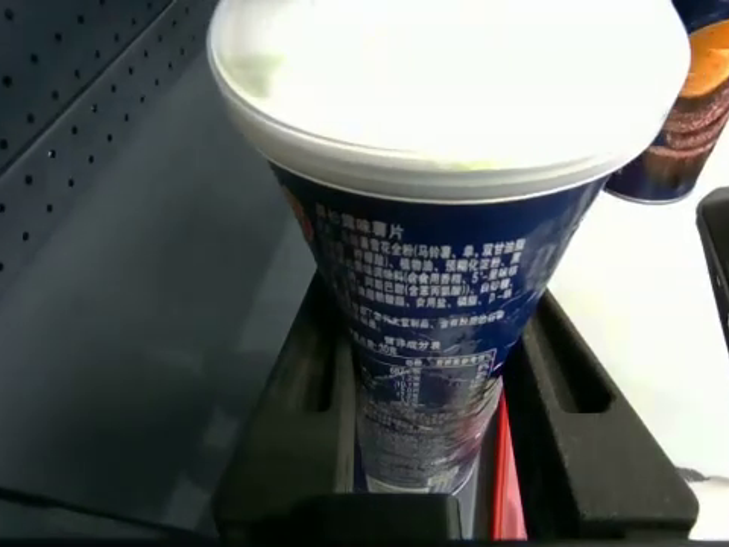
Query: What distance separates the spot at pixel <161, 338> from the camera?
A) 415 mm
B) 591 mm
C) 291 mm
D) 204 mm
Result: C)
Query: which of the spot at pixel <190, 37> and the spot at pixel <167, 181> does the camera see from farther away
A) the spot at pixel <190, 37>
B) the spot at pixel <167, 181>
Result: A)
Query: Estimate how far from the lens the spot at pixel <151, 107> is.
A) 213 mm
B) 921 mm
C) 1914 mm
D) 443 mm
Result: D)
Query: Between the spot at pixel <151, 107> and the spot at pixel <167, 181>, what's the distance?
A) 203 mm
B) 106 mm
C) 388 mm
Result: B)
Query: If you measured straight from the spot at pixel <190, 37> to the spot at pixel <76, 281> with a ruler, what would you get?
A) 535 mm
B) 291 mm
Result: B)
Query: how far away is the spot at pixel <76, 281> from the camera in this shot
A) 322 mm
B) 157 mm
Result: A)
